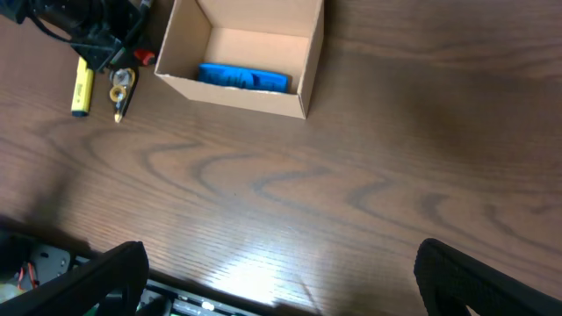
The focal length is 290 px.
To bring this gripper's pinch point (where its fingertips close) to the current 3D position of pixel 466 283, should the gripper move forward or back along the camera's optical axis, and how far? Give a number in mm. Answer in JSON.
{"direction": "back", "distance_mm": 26}

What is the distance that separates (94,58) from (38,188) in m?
0.260

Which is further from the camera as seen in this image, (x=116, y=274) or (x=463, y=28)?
(x=463, y=28)

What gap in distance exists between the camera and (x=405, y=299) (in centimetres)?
36.2

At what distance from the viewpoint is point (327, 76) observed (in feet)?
1.397

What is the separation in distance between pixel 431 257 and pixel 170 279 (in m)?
0.416

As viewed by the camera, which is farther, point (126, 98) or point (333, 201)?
point (126, 98)

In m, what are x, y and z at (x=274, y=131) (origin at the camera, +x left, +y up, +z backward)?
(0.006, 0.038, -0.425)

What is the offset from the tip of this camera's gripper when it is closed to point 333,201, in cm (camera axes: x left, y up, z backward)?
(-7.6, -2.7, -30.1)

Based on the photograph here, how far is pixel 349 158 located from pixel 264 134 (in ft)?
0.418

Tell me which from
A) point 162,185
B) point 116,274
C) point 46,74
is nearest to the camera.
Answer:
point 116,274

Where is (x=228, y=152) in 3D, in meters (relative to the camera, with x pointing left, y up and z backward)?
(0.075, 0.007, -0.431)

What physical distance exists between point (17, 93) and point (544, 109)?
83.9 centimetres

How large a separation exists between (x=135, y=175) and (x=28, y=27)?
37.7cm

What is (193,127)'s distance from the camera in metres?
0.447

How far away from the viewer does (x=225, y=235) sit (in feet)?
1.352

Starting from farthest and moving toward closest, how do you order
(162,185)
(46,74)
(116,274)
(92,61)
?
(46,74)
(162,185)
(92,61)
(116,274)

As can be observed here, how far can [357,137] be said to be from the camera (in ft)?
1.327

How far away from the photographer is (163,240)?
42.6 cm

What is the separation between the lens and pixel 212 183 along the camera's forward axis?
0.428 meters

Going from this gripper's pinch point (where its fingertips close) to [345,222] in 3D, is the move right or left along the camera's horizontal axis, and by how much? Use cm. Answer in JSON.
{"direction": "right", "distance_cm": 9.2}

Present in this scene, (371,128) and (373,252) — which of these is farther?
(371,128)

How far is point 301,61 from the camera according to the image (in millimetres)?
435

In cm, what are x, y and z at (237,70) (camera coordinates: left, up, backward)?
(6.0, 12.6, -41.8)

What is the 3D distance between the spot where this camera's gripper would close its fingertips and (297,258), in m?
0.316

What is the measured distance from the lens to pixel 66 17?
1.014 ft

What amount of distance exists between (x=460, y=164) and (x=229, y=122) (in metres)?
0.330
